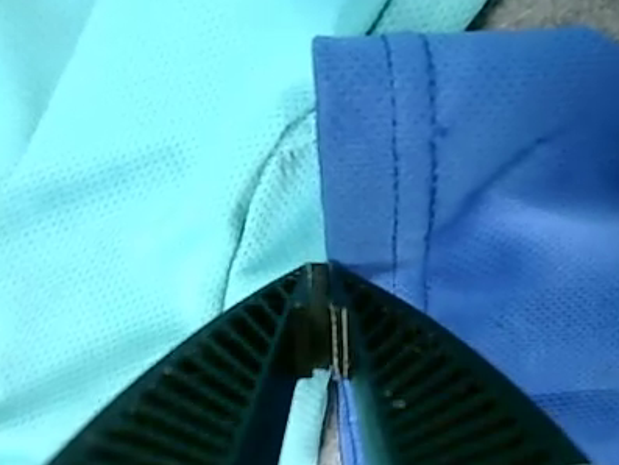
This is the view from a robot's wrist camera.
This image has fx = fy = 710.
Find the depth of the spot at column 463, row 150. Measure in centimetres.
11.1 centimetres
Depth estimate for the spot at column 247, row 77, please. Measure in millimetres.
125 millimetres
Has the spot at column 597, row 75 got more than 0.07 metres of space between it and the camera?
yep
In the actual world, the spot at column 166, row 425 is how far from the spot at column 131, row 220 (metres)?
0.055 metres
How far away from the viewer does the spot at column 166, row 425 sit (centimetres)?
9.4 centimetres
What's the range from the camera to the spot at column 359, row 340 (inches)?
4.2 inches
